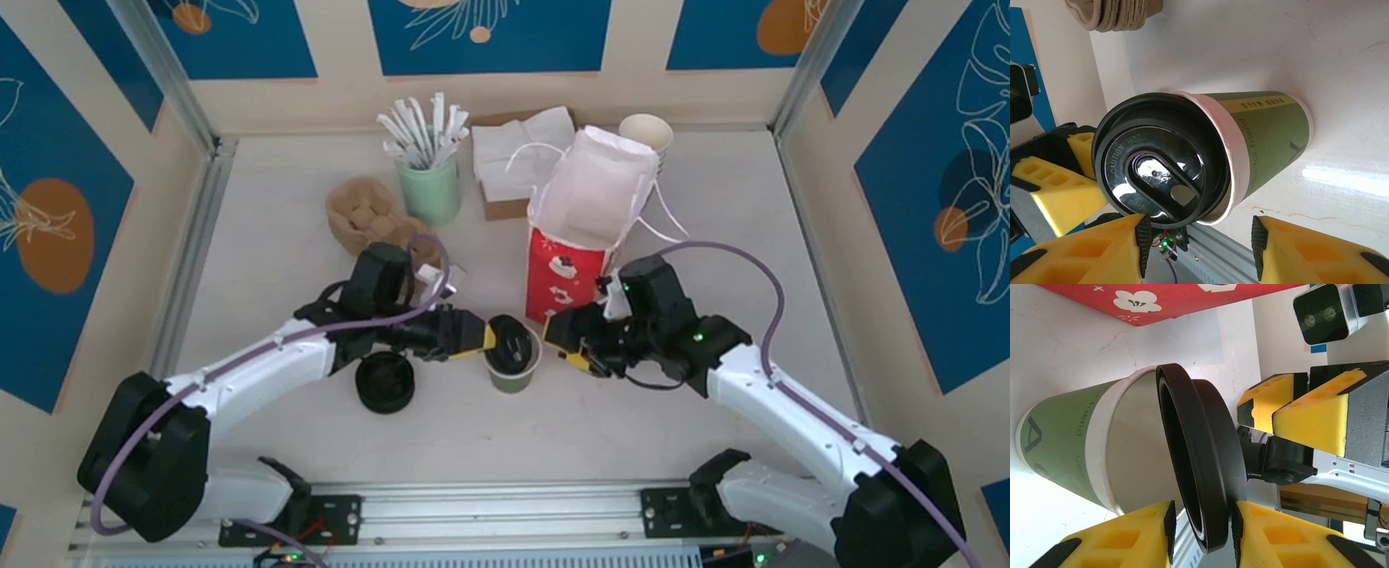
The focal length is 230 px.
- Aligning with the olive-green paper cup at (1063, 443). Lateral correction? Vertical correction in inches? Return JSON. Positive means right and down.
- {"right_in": -2.6, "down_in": -0.7}
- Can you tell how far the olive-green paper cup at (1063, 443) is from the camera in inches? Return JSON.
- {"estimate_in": 4.2}
